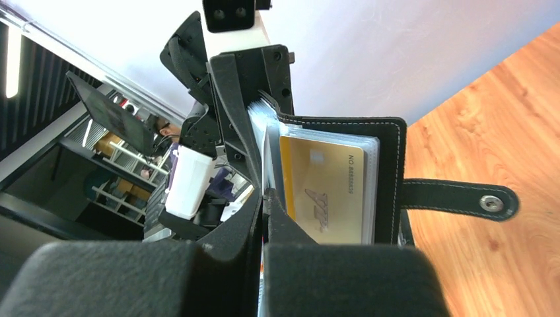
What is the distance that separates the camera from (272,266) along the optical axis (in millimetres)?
32

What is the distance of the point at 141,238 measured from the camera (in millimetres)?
4124

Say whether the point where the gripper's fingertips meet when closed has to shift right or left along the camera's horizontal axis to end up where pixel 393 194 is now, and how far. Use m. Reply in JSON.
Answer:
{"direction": "right", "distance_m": 0.069}

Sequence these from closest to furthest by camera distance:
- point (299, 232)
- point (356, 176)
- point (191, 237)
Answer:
point (299, 232), point (356, 176), point (191, 237)

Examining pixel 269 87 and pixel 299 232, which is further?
pixel 269 87

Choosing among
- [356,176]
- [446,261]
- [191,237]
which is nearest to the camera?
[356,176]

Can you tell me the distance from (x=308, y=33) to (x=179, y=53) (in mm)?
379

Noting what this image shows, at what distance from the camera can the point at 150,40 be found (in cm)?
66.1

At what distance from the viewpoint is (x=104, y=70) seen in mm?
715

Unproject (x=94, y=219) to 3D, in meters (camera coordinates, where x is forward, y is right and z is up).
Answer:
(3.986, -2.595, -0.889)

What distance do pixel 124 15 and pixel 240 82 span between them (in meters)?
0.57

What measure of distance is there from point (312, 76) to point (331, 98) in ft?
0.25

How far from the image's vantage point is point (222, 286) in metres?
0.05

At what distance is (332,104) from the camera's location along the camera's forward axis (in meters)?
0.71

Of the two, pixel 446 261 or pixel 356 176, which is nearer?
pixel 356 176

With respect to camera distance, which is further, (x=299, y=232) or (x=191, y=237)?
(x=191, y=237)

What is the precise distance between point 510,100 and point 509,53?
151 millimetres

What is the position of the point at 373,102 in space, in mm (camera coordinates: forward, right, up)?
(686, 233, 133)

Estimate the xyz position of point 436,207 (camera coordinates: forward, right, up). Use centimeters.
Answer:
(15.6, 8.8, -2.8)

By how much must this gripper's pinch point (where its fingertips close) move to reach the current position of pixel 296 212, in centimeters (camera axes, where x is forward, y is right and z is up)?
(3.9, 1.8, -1.7)

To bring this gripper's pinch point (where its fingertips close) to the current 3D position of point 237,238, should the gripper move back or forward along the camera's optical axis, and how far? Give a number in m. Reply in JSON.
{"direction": "back", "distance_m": 0.068}

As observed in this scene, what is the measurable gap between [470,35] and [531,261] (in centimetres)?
43.3

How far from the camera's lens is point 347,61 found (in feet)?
2.07

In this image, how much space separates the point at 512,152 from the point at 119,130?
85.5cm

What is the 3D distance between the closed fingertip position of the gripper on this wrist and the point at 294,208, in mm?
44

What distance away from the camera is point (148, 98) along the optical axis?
0.75m

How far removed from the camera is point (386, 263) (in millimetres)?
32
